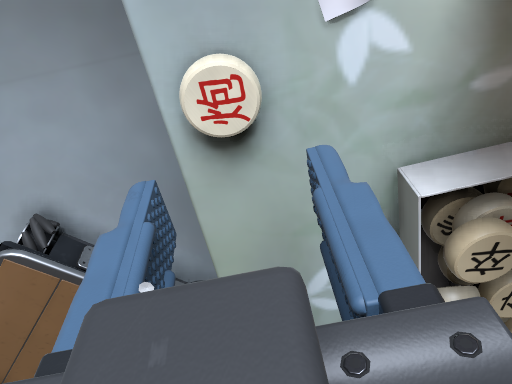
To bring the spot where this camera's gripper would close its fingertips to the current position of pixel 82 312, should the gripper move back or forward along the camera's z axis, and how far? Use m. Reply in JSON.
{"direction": "back", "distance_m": 0.059}

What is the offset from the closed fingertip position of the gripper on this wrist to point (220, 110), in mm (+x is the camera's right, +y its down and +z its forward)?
(-10, -40, 38)

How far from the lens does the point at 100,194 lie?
734 millimetres

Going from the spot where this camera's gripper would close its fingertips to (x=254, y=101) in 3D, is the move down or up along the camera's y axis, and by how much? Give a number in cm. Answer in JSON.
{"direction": "up", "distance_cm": 4.4}

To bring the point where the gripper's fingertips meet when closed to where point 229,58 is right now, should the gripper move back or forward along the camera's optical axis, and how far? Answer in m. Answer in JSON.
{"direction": "forward", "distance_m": 0.029}

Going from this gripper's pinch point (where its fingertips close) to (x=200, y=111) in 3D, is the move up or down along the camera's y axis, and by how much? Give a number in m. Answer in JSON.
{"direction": "up", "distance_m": 0.040}

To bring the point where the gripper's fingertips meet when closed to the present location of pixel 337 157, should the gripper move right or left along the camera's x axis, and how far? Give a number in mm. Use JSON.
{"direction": "right", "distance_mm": 35}

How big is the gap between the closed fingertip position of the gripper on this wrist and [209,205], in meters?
0.088

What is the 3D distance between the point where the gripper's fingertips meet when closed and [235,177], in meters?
0.077

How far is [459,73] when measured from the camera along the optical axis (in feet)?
0.687

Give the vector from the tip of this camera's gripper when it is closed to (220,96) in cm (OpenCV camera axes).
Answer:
(-1.0, -4.6, 3.4)

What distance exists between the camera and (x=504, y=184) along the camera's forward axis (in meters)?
0.230

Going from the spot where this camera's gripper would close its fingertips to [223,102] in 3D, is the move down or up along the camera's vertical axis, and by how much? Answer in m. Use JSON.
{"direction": "up", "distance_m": 0.044}

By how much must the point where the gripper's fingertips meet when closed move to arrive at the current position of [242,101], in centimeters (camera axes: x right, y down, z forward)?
(0.1, -4.4, 3.6)

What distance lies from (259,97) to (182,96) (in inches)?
1.45

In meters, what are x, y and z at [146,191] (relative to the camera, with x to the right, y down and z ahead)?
(-0.039, 0.000, 0.145)

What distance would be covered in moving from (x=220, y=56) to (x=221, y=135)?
0.038 metres

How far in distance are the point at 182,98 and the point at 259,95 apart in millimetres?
37

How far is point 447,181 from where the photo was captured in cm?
21.7

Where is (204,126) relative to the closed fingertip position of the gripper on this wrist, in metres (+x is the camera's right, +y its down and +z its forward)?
(-0.018, -0.033, 0.042)
